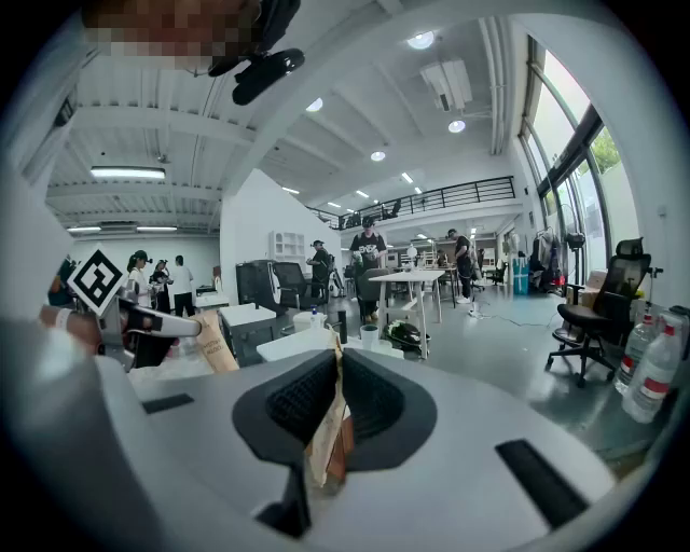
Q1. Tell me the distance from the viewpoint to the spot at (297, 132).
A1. approximately 444.5 centimeters

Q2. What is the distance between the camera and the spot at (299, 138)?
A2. approximately 478.9 centimeters

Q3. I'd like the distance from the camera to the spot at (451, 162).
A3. approximately 433.9 centimeters

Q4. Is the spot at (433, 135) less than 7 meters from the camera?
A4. yes

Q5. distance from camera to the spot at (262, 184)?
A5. approximately 353.0 centimeters

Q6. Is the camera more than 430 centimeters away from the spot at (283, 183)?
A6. yes

